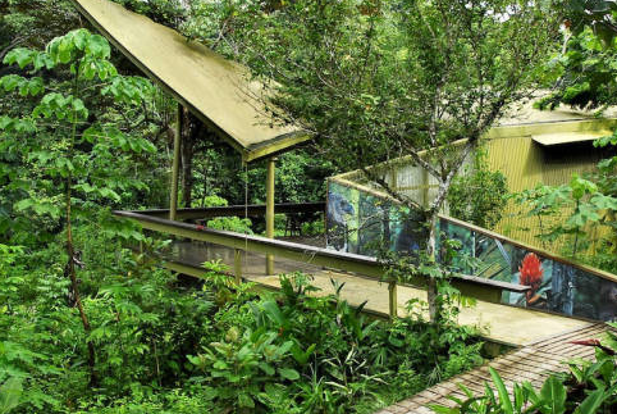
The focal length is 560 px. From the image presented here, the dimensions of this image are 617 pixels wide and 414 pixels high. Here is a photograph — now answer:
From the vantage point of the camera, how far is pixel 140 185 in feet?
16.1

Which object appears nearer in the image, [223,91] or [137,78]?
[137,78]

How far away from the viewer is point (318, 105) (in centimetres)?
549

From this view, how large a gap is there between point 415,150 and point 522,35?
1479 millimetres

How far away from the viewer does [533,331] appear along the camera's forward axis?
5075 mm

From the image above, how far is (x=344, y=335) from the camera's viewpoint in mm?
5057

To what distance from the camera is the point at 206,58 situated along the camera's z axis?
9826 mm

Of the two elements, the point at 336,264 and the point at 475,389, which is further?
the point at 336,264

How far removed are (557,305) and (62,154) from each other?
4.66 metres

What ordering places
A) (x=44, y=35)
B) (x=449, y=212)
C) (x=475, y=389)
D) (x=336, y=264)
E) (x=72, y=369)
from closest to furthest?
(x=475, y=389), (x=72, y=369), (x=336, y=264), (x=449, y=212), (x=44, y=35)

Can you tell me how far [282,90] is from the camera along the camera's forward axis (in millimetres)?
5879

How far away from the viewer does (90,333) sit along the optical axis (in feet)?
15.3

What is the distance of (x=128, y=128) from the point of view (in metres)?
16.0

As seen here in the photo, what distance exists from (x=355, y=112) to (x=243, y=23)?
1778mm

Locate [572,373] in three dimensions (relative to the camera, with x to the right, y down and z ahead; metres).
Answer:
(1.82, 1.15, 3.69)

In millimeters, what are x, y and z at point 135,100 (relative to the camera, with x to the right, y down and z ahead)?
(-1329, -827, 4523)

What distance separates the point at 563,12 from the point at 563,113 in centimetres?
498

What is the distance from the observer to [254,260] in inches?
334

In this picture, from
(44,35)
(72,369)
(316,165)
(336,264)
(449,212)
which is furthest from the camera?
(44,35)

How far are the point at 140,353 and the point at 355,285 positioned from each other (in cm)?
264

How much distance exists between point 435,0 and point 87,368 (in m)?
4.53

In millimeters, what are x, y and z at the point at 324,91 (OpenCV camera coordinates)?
(164, -1108, 5383)

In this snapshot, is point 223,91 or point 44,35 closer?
point 223,91
